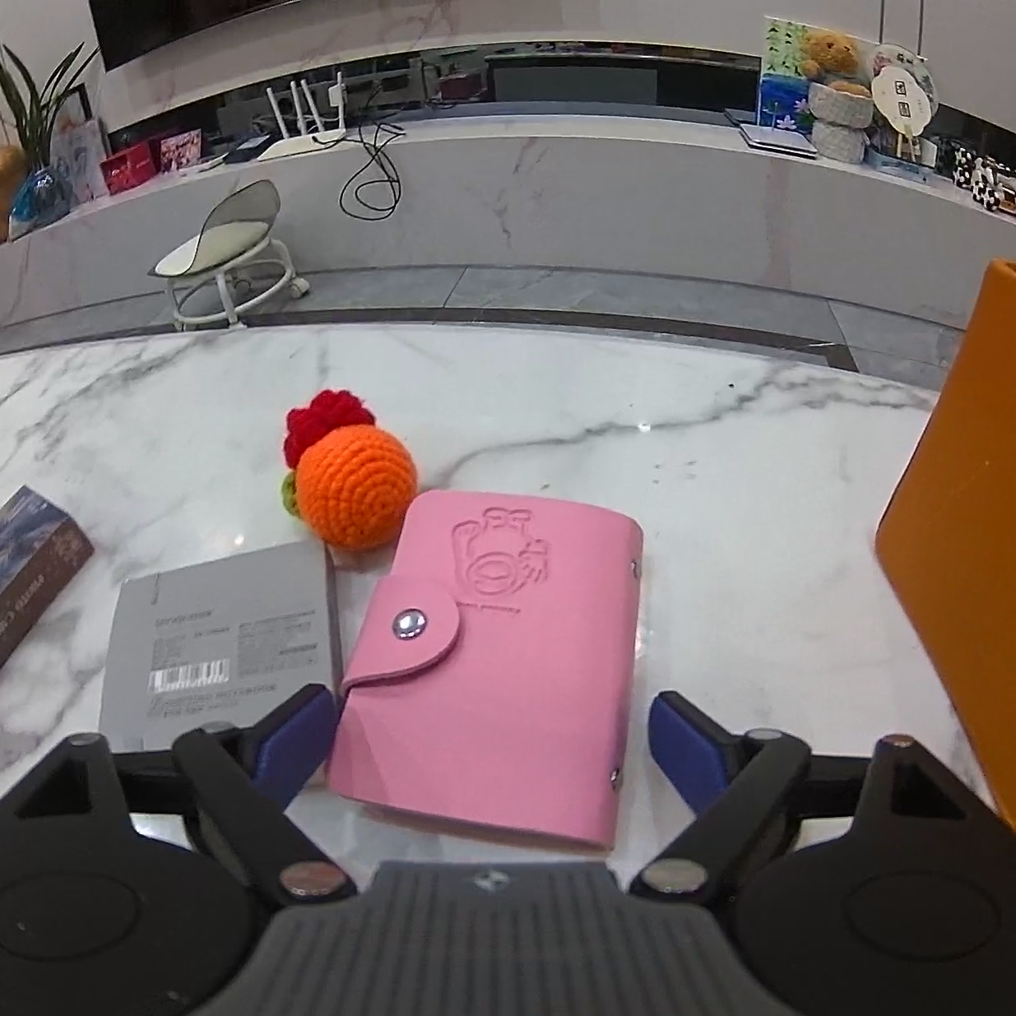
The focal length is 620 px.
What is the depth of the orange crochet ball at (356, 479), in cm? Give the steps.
True size ~ 4.1 cm
Endpoints: (329, 543), (378, 429)
Size in the image = sqrt((378 - 329)**2 + (543 - 429)**2) = 124 px
Depth = focal length * true size / size in the image = 620 * 4.1 / 124 = 20.5 cm
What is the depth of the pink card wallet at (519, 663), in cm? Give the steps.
True size ~ 7.5 cm
Endpoints: (358, 637), (630, 682)
Size in the image = sqrt((630 - 358)**2 + (682 - 637)**2) = 276 px
Depth = focal length * true size / size in the image = 620 * 7.5 / 276 = 16.8 cm
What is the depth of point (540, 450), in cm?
24.7
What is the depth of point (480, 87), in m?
1.159
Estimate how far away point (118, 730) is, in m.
0.161
